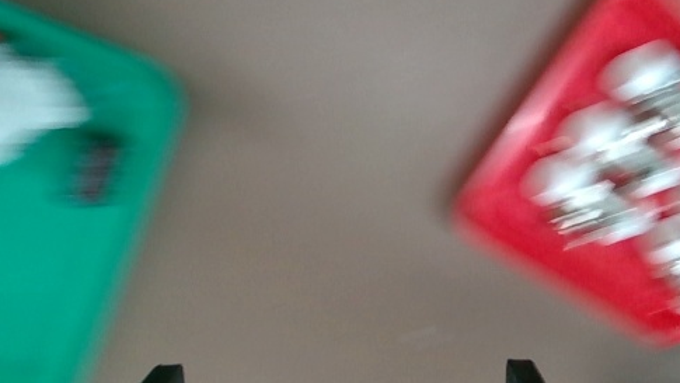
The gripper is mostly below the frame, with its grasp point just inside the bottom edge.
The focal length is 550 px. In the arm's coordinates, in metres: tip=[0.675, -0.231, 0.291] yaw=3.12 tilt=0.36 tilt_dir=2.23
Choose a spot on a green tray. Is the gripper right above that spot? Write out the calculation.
Green tray: at (28, 263)
Where the gripper would land: (284, 117)
Gap right in the image ~ -0.209 m
Gap up in the image ~ -0.101 m
Image right, in the arm's axes = (cos(yaw), sin(yaw)) = (cos(3.12), sin(3.12)) = (-1.000, 0.022)
Image up, in the arm's axes = (-sin(yaw), cos(yaw)) = (-0.022, -1.000)
Move = gap right * image right + gap up * image up = -0.209 * (-1.000, 0.022) + (-0.101) * (-0.022, -1.000) = (0.211, 0.096) m
New position = tip + move = (0.675, -0.231) + (0.211, 0.096) = (0.886, -0.135) m
Distance to move = sqrt(0.211**2 + 0.096**2) = 0.232 m
Lined up (within 0.02 m)? 0.232 >= 0.02, so no
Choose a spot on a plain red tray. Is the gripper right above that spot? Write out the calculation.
Plain red tray: at (648, 7)
Where the gripper would land: (284, 117)
Gap right in the image ~ 0.305 m
Gap up in the image ~ 0.077 m
Image right, in the arm's axes = (cos(yaw), sin(yaw)) = (cos(3.12), sin(3.12)) = (-1.000, 0.022)
Image up, in the arm's axes = (-sin(yaw), cos(yaw)) = (-0.022, -1.000)
Move = gap right * image right + gap up * image up = 0.305 * (-1.000, 0.022) + 0.077 * (-0.022, -1.000) = (-0.307, -0.070) m
New position = tip + move = (0.675, -0.231) + (-0.307, -0.070) = (0.368, -0.301) m
Distance to move = sqrt((-0.307)**2 + (-0.070)**2) = 0.315 m
Lined up (within 0.02 m)? 0.315 >= 0.02, so no
